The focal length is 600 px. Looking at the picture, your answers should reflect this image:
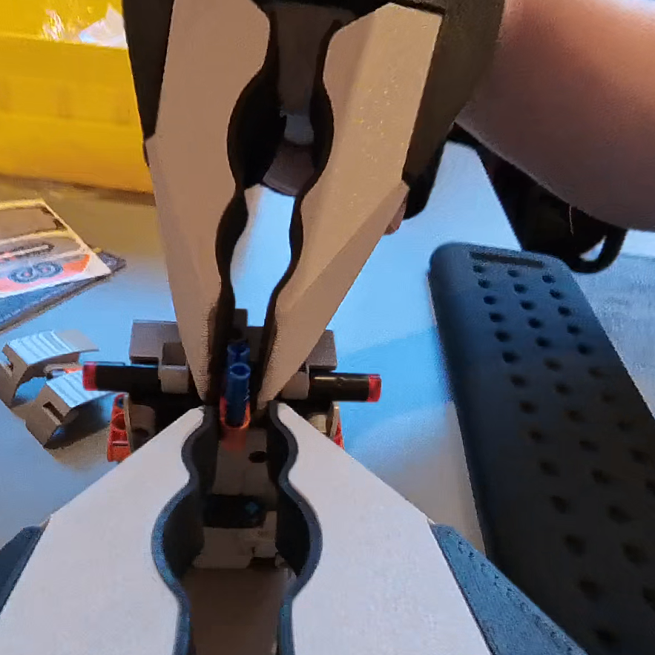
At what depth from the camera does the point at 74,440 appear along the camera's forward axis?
27.1 cm

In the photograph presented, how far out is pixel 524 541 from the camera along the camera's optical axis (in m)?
0.24

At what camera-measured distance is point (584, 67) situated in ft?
0.96

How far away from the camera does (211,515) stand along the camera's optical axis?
0.17 meters

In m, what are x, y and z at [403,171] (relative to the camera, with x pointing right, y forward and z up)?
(0.016, 0.158, 0.033)

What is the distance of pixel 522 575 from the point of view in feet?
0.76

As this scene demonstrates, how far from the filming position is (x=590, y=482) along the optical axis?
10.95 inches

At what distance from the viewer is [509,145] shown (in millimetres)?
316

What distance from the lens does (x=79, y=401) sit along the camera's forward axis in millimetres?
266

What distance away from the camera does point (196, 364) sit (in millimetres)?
146

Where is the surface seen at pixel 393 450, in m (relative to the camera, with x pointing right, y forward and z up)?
(0.032, 0.305, -0.067)
